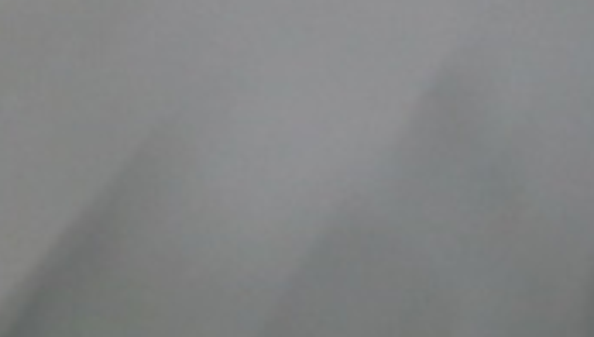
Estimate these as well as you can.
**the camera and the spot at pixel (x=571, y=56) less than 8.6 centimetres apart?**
No

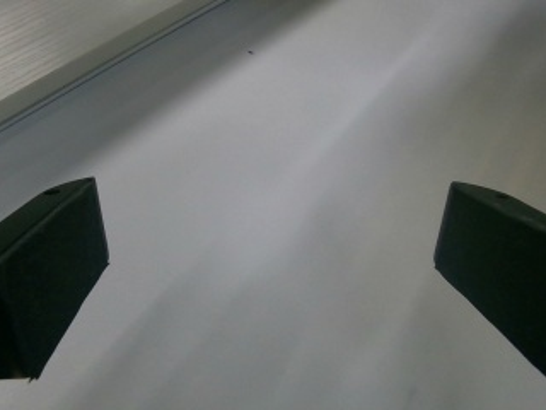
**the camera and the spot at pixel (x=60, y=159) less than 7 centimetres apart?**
No

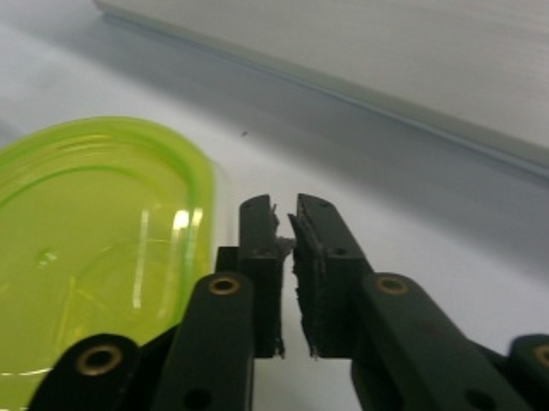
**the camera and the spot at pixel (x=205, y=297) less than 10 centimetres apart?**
Yes

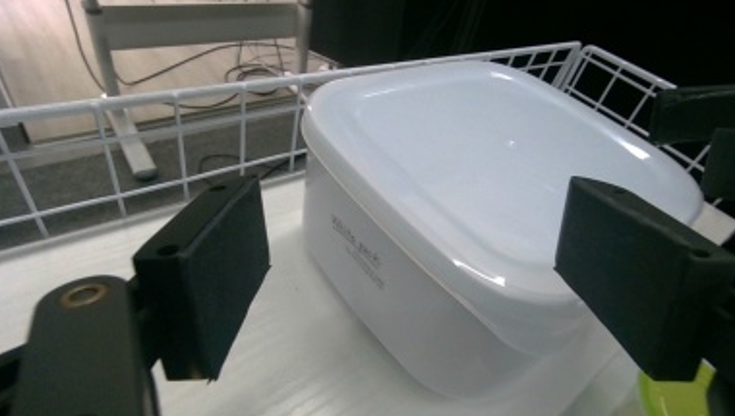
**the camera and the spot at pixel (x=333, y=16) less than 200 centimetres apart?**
Yes

